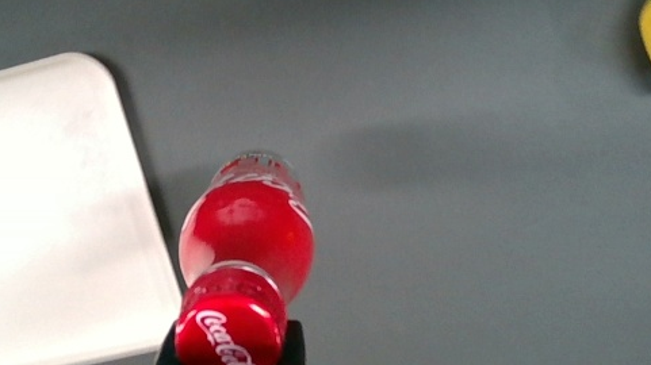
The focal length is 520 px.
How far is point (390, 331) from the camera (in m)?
0.474
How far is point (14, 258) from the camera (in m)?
0.461
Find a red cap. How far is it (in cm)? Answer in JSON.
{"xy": [230, 333], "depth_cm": 12.1}
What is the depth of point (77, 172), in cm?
44.3
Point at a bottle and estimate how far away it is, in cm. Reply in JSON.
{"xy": [245, 246], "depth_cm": 16.4}
